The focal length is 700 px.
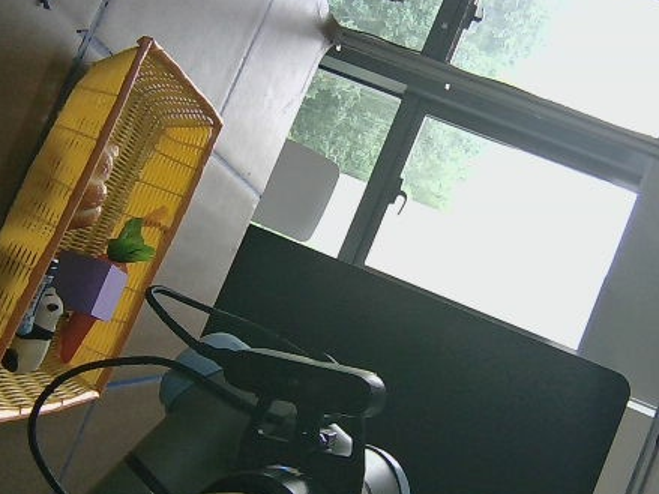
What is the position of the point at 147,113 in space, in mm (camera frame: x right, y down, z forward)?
(-220, -162, 857)

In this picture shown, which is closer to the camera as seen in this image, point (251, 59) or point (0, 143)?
point (0, 143)

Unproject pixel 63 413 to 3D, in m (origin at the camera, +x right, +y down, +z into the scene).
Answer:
(-0.368, 0.231, 0.976)

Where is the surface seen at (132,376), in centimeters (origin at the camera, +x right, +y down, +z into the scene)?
(-32.9, 21.7, 117.8)

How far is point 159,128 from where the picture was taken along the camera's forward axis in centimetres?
90.4

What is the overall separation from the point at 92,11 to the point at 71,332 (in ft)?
1.26

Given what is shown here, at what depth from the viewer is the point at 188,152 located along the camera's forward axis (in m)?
0.93

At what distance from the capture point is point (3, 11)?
1.881 feet

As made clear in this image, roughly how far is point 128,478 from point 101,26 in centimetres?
46.3

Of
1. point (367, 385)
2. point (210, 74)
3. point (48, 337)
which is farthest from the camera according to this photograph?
point (210, 74)

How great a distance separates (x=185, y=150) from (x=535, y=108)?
2.662 ft

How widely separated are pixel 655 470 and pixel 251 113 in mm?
1018

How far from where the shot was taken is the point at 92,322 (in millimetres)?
870

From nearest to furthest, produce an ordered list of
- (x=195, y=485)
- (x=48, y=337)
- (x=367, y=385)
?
(x=367, y=385)
(x=195, y=485)
(x=48, y=337)

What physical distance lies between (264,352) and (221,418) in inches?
4.08

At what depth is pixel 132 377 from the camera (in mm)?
1181

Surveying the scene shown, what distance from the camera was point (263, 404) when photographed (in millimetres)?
394

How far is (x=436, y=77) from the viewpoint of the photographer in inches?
57.75

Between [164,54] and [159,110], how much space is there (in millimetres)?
177

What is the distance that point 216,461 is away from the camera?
46.4 cm

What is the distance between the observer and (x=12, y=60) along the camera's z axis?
1.988ft

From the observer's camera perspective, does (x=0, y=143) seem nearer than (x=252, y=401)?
No

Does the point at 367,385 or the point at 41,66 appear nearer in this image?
the point at 367,385
